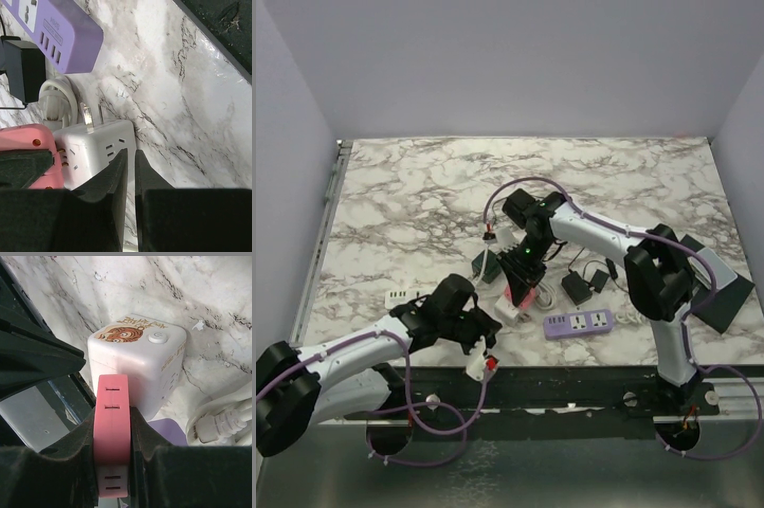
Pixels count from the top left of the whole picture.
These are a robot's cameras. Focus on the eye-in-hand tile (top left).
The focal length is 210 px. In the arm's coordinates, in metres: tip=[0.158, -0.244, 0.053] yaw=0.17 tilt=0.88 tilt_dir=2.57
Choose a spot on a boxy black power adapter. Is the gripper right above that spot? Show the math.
Boxy black power adapter: at (21, 68)
Going straight down, the gripper lands at: (163, 140)
Error right in the picture ≈ -0.185 m
Error up in the picture ≈ 0.056 m
Picture right, in the arm's axes = (cos(yaw), sin(yaw)) = (cos(0.17), sin(0.17)) = (0.986, 0.169)
Picture up, in the arm's axes = (-sin(yaw), cos(yaw)) = (-0.169, 0.986)
Move = error right · picture right + error up · picture up = -0.185 · (0.986, 0.169) + 0.056 · (-0.169, 0.986) = (-0.192, 0.024) m
Target = tip + move = (0.158, -0.244) + (-0.192, 0.024) = (-0.034, -0.220) m
Distance to move = √((-0.192)² + 0.024²) = 0.193 m
Lined up (within 0.02 m)? 0.193 ≥ 0.02, so no
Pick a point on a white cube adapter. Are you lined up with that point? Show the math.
White cube adapter: at (97, 149)
Going straight down, the gripper lands at: (163, 140)
Error right in the picture ≈ -0.024 m
Error up in the picture ≈ 0.001 m
Picture right, in the arm's axes = (cos(yaw), sin(yaw)) = (cos(0.17), sin(0.17)) = (0.986, 0.169)
Picture up, in the arm's axes = (-sin(yaw), cos(yaw)) = (-0.169, 0.986)
Move = error right · picture right + error up · picture up = -0.024 · (0.986, 0.169) + 0.001 · (-0.169, 0.986) = (-0.024, -0.003) m
Target = tip + move = (0.158, -0.244) + (-0.024, -0.003) = (0.134, -0.247) m
Distance to move = √((-0.024)² + (-0.003)²) = 0.024 m
Lined up (within 0.02 m)? 0.024 ≥ 0.02, so no
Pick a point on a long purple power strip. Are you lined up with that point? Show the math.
Long purple power strip: at (58, 29)
Going straight down, the gripper lands at: (163, 140)
Error right in the picture ≈ -0.090 m
Error up in the picture ≈ 0.092 m
Picture right, in the arm's axes = (cos(yaw), sin(yaw)) = (cos(0.17), sin(0.17)) = (0.986, 0.169)
Picture up, in the arm's axes = (-sin(yaw), cos(yaw)) = (-0.169, 0.986)
Move = error right · picture right + error up · picture up = -0.090 · (0.986, 0.169) + 0.092 · (-0.169, 0.986) = (-0.104, 0.076) m
Target = tip + move = (0.158, -0.244) + (-0.104, 0.076) = (0.054, -0.168) m
Distance to move = √((-0.104)² + 0.076²) = 0.129 m
Lined up (within 0.02 m)? 0.129 ≥ 0.02, so no
